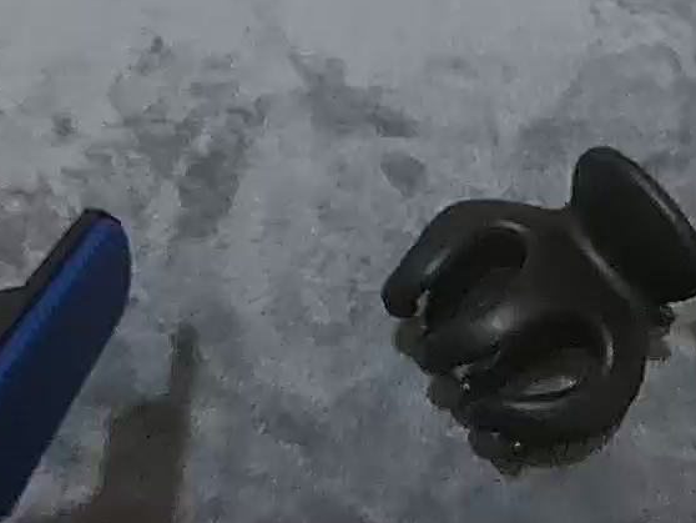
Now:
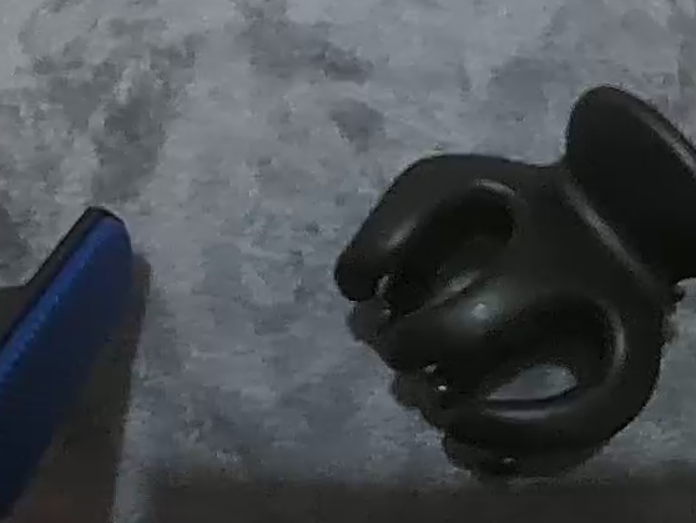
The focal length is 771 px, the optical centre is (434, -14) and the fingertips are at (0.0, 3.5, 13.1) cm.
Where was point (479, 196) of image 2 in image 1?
[500, 233]
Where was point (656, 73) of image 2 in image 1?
[660, 129]
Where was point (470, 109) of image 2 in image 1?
[500, 160]
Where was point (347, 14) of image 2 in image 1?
[395, 79]
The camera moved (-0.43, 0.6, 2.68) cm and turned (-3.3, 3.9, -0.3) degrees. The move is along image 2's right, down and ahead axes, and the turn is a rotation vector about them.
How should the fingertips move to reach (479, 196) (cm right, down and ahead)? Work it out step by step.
Same point in image 1: (500, 233)
Lens distortion: small
Corrected for the turn = (500, 233) rotated by (3.3, -3.9, 0.3) degrees = (446, 184)
Parallax in x = 446 − 479 = -33 px
Pixels from centre = 446 − 434 = 12 px
Depth = (focal length × move right − pixels from centre × move ahead) / parallax = (771 × (-0.43) − 12 × 2.68) / (-33) = (-331.53 − 32.16) / (-33) = -363.69 / (-33) = 11.0 cm
Right of the camera = (x − centre x) × depth / focal length = (479 − 434) × 11.0 / 771 = 0.6 cm
Down from the camera = (y − centre y) × depth / focal length = (196 − (-14)) × 11.0 / 771 = 3.0 cm
Offset = (right, down, depth) − fingertips = (0.6, 3.0, 11.0) − (0.0, 3.5, 13.1) = (0.6, -0.5, -2.1) cm
Is that point where the fingertips would close? yes
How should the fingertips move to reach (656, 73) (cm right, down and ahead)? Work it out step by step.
Same point in image 1: (660, 129)
Lens distortion: small
Corrected for the turn = (660, 129) rotated by (3.3, -3.9, 0.3) degrees = (602, 82)
Parallax in x = 602 − 656 = -54 px
Pixels from centre = 602 − 434 = 168 px
Depth = (focal length × move right − pixels from centre × move ahead) / parallax = (771 × (-0.43) − 168 × 2.68) / (-54) = (-331.53 − 450.24) / (-54) = -781.77 / (-54) = 14.5 cm
Right of the camera = (x − centre x) × depth / focal length = (656 − 434) × 14.5 / 771 = 4.2 cm
Down from the camera = (y − centre y) × depth / focal length = (73 − (-14)) × 14.5 / 771 = 1.6 cm
Offset = (right, down, depth) − fingertips = (4.2, 1.6, 14.5) − (0.0, 3.5, 13.1) = (4.2, -1.9, 1.4) cm
Is that point where the fingertips would close? no
